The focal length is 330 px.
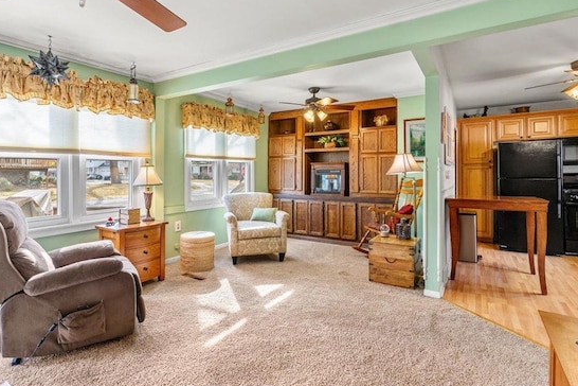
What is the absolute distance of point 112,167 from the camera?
393 centimetres

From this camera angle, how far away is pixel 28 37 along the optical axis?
9.68ft

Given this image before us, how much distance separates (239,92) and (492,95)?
3871 mm

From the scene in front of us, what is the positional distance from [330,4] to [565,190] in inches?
182

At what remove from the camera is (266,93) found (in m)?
5.16

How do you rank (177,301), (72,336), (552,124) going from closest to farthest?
(72,336) < (177,301) < (552,124)

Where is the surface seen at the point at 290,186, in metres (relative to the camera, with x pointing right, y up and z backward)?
(0.02, 0.13, -6.39)

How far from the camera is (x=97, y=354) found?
2.14 meters

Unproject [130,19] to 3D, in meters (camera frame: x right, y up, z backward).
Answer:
(-1.29, 1.41, -2.68)

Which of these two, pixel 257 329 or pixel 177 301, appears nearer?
pixel 257 329

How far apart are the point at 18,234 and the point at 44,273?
32 centimetres

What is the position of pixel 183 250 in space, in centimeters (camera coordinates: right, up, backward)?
(-130, -71, -398)

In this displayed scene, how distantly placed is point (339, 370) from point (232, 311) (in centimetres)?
118

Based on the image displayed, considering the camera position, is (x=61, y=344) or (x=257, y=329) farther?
(x=257, y=329)

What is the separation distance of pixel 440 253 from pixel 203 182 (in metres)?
3.49

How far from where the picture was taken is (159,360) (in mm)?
2095

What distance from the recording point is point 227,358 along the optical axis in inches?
83.7

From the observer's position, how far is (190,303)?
3033 mm

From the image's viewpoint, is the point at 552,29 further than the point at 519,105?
No

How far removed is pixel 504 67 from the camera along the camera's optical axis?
155 inches

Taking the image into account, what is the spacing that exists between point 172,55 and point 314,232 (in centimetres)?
382

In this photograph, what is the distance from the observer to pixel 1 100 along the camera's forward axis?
9.48 ft

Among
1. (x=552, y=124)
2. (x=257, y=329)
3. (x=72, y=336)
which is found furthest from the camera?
(x=552, y=124)
